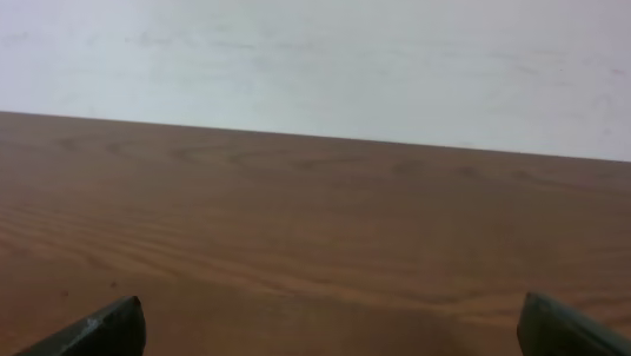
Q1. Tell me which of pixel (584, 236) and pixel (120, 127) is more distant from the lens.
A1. pixel (120, 127)

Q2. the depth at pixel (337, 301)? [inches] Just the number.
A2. 12.6

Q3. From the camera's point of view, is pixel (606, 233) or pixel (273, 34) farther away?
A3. pixel (273, 34)

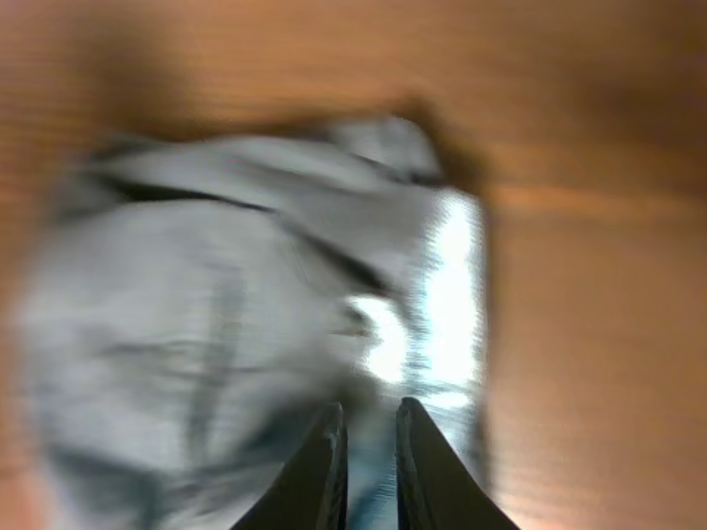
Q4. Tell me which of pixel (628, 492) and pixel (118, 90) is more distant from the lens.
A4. pixel (118, 90)

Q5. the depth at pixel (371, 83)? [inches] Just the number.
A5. 11.9

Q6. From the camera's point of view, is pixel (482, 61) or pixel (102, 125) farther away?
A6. pixel (102, 125)

